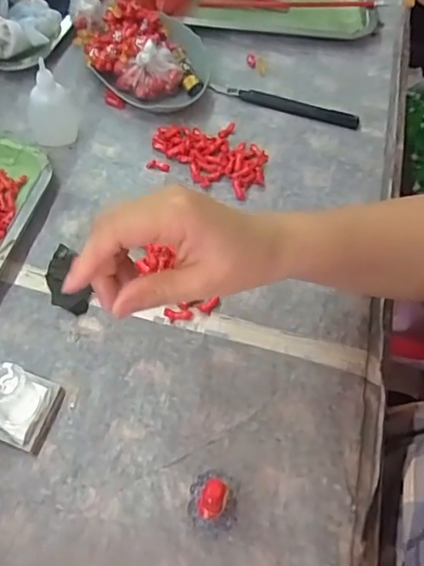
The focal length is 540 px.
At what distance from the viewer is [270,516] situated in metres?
0.37

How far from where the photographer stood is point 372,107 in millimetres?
574

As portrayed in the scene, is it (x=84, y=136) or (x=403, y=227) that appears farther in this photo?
(x=84, y=136)

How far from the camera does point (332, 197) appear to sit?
51.9cm

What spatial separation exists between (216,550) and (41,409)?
14.7 centimetres

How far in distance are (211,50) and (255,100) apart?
90mm

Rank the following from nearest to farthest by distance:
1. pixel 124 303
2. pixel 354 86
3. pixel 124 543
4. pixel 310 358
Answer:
1. pixel 124 303
2. pixel 124 543
3. pixel 310 358
4. pixel 354 86

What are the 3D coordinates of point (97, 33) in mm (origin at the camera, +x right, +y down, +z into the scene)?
(-127, -278, 565)

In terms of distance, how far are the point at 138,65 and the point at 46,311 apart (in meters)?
0.28

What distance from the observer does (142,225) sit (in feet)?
0.89

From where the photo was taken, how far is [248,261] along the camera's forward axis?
0.30 m

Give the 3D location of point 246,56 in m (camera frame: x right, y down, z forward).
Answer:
(0.039, -0.260, 0.604)

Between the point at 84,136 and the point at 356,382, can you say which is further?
the point at 84,136

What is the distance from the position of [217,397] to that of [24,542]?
0.16 metres

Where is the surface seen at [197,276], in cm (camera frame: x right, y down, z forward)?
(-0.8, -0.4, 28.8)

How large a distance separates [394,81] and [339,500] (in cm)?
44.1

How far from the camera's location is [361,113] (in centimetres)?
56.6

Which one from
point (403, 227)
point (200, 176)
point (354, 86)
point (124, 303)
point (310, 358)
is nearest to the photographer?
point (124, 303)

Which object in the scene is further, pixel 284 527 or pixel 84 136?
pixel 84 136

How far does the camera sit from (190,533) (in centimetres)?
36.3

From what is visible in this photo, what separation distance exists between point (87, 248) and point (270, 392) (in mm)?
204

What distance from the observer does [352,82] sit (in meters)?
0.60

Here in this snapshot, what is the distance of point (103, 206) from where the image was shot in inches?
19.11
